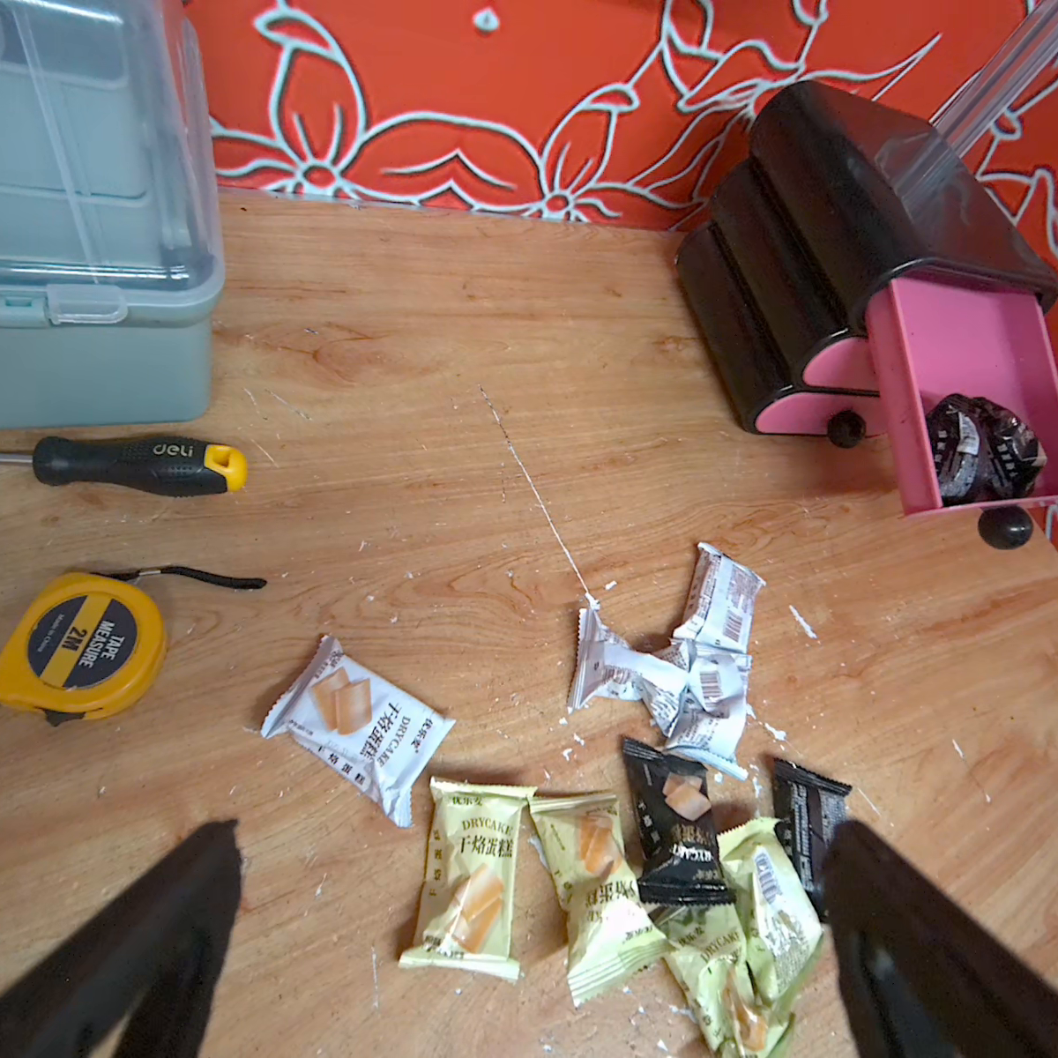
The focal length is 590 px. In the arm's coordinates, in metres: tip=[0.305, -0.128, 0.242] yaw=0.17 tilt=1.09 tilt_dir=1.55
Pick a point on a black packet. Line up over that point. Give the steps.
Black packet: pixel (683, 879)
Spot straight below the gripper: (359, 902)
Gap right in the image ≈ 0.154 m
Gap up in the image ≈ 0.009 m
Image right, in the arm's axes = (cos(yaw), sin(yaw)) = (cos(0.17), sin(0.17)) = (0.986, 0.169)
Image up, in the arm's axes = (-sin(yaw), cos(yaw)) = (-0.169, 0.986)
Move = gap right × image right + gap up × image up = 0.154 × (0.986, 0.169) + 0.009 × (-0.169, 0.986) = (0.150, 0.035) m
Goal = tip + move = (0.305, -0.128) + (0.150, 0.035) = (0.455, -0.093) m
Distance to move = √(0.150² + 0.035²) = 0.154 m
Already lined up (within 0.02 m)? 0.154 ≥ 0.02, so no
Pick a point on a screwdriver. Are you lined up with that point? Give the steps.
Screwdriver: pixel (166, 465)
Spot straight below the gripper: (359, 902)
Gap right in the image ≈ -0.133 m
Gap up in the image ≈ 0.185 m
Image right, in the arm's axes = (cos(yaw), sin(yaw)) = (cos(0.17), sin(0.17)) = (0.986, 0.169)
Image up, in the arm's axes = (-sin(yaw), cos(yaw)) = (-0.169, 0.986)
Move = gap right × image right + gap up × image up = -0.133 × (0.986, 0.169) + 0.185 × (-0.169, 0.986) = (-0.162, 0.160) m
Goal = tip + move = (0.305, -0.128) + (-0.162, 0.160) = (0.143, 0.032) m
Distance to move = √((-0.162)² + 0.160²) = 0.228 m
Lined up (within 0.02 m)? 0.228 ≥ 0.02, so no
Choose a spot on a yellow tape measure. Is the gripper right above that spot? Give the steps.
Yellow tape measure: pixel (84, 651)
Spot straight below the gripper: (359, 902)
Gap right in the image ≈ -0.137 m
Gap up in the image ≈ 0.087 m
Image right, in the arm's axes = (cos(yaw), sin(yaw)) = (cos(0.17), sin(0.17)) = (0.986, 0.169)
Image up, in the arm's axes = (-sin(yaw), cos(yaw)) = (-0.169, 0.986)
Move = gap right × image right + gap up × image up = -0.137 × (0.986, 0.169) + 0.087 × (-0.169, 0.986) = (-0.150, 0.063) m
Goal = tip + move = (0.305, -0.128) + (-0.150, 0.063) = (0.155, -0.065) m
Distance to move = √((-0.150)² + 0.063²) = 0.163 m
Lined up (within 0.02 m)? 0.163 ≥ 0.02, so no
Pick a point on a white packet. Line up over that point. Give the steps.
White packet: pixel (371, 733)
Spot straight below the gripper: (359, 902)
Gap right in the image ≈ -0.006 m (measured parallel to the ground, though from here the point appears right of the landing spot)
Gap up in the image ≈ 0.066 m
Image right, in the arm's axes = (cos(yaw), sin(yaw)) = (cos(0.17), sin(0.17)) = (0.986, 0.169)
Image up, in the arm's axes = (-sin(yaw), cos(yaw)) = (-0.169, 0.986)
Move = gap right × image right + gap up × image up = -0.006 × (0.986, 0.169) + 0.066 × (-0.169, 0.986) = (-0.017, 0.064) m
Goal = tip + move = (0.305, -0.128) + (-0.017, 0.064) = (0.288, -0.064) m
Distance to move = √((-0.017)² + 0.064²) = 0.066 m
Already lined up (within 0.02 m)? 0.066 ≥ 0.02, so no
